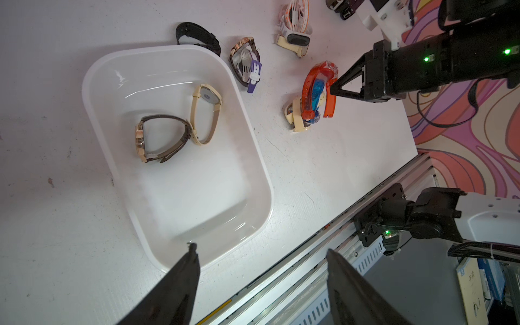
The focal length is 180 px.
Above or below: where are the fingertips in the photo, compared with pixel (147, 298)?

In the photo, the fingertips are above pixel (147, 298).

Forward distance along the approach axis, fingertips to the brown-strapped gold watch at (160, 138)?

181 mm or so.

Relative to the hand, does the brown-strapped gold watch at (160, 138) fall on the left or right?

I'd say left.

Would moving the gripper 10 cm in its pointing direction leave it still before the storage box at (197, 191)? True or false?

True

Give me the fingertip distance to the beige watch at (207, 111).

248 mm, roughly.

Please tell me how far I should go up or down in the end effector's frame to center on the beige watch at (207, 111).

Go 21 mm up.

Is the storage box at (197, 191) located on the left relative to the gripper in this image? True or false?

True

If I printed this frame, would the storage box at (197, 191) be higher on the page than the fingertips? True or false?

True.

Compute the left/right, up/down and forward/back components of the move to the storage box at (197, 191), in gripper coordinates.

It's 95 mm left, 74 mm down and 160 mm forward.

